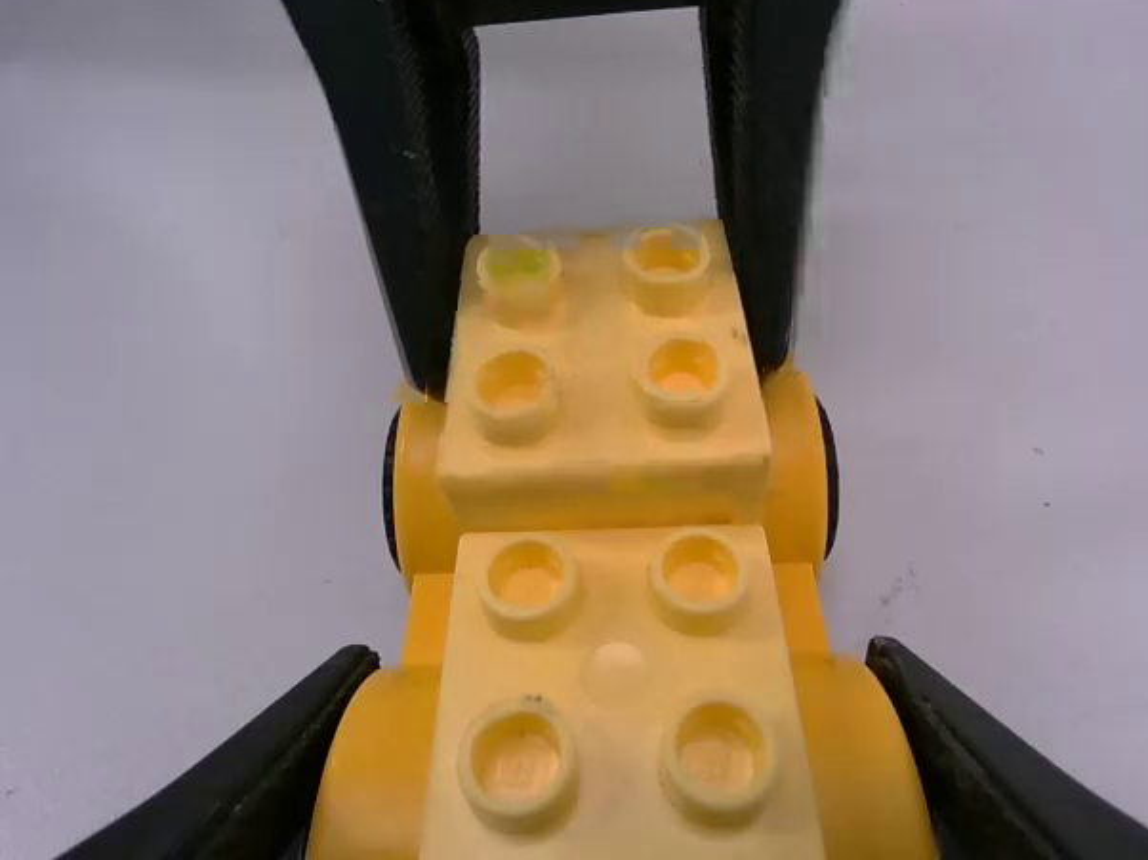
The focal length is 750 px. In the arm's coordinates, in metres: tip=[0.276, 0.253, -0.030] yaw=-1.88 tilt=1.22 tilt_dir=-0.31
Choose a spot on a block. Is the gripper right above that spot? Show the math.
Block: at (620, 717)
Where the gripper would land: (618, 685)
Error right in the picture ≈ 0.000 m
Error up in the picture ≈ -0.015 m
Picture right, in the arm's axes = (cos(yaw), sin(yaw)) = (cos(-1.88), sin(-1.88)) = (-0.304, -0.953)
Picture up, in the arm's axes = (-sin(yaw), cos(yaw)) = (0.953, -0.304)
Move = error right · picture right + error up · picture up = 0.000 · (-0.304, -0.953) + (-0.015) · (0.953, -0.304) = (-0.014, 0.005) m
New position = tip + move = (0.276, 0.253) + (-0.014, 0.005) = (0.262, 0.258) m
Distance to move = √((-0.014)² + 0.005²) = 0.015 m
Lined up (within 0.02 m)? 0.015 < 0.02, so yes
